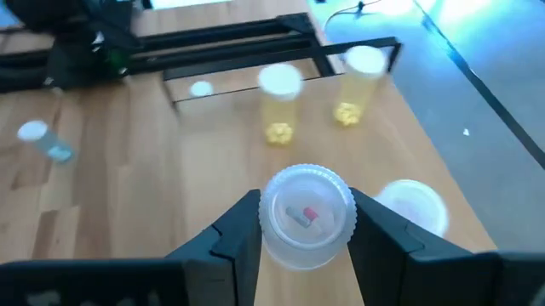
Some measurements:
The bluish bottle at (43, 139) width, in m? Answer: 0.030 m
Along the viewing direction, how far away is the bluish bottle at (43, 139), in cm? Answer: 32.7 cm
